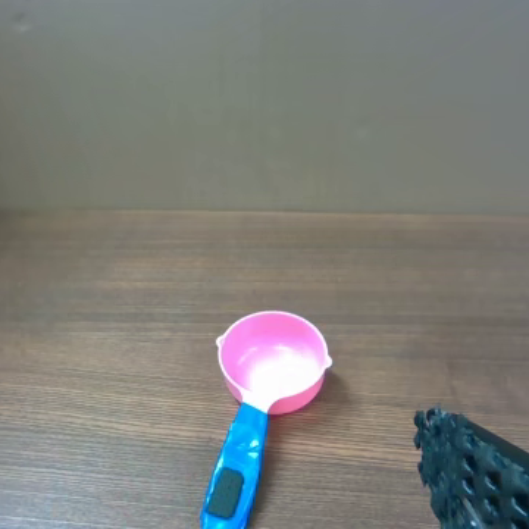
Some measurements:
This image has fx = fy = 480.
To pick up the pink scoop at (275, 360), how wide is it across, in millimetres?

72 millimetres

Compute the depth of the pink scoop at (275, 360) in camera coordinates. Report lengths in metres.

0.349 metres

